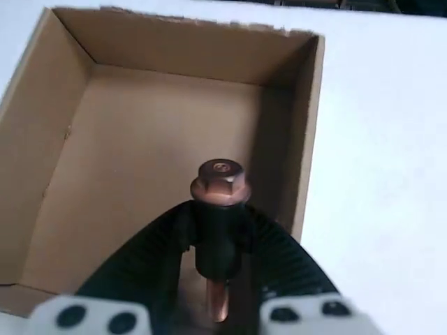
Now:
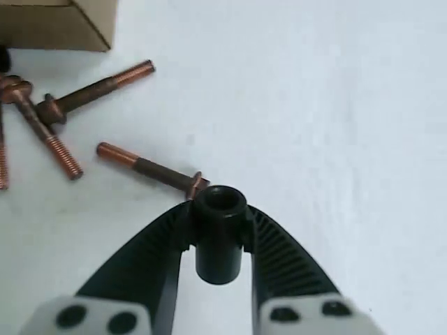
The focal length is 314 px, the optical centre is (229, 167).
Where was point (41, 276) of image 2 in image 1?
out of view
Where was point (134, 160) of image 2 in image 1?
out of view
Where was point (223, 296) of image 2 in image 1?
out of view
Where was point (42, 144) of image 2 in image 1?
out of view
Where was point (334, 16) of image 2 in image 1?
out of view
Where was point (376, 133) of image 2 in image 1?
out of view
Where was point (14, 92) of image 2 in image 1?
out of view
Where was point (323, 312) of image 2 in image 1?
on the gripper
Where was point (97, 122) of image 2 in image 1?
out of view
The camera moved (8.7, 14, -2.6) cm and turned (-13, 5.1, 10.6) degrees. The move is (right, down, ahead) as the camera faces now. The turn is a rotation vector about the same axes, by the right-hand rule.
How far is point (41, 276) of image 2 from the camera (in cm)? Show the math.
Same point in image 1: out of view, so can't triangulate
Depth by eye ~ 19.4 cm
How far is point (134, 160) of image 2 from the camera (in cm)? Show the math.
Same point in image 1: out of view, so can't triangulate
Depth by eye ~ 18.9 cm
